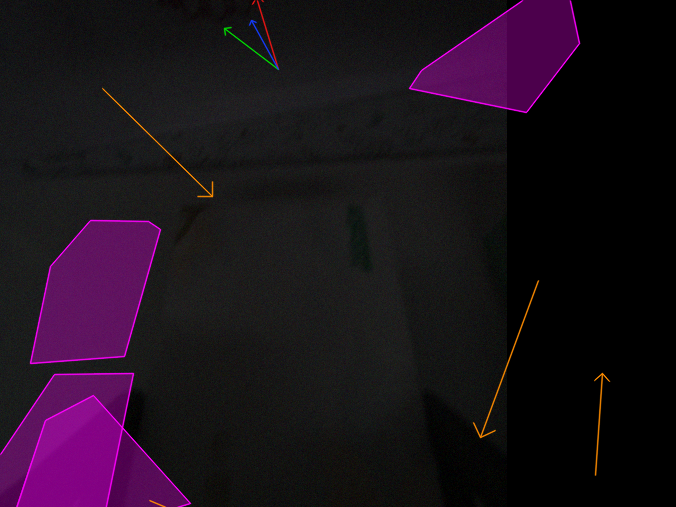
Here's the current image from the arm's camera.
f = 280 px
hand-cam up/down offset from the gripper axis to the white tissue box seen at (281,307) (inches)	up by 1
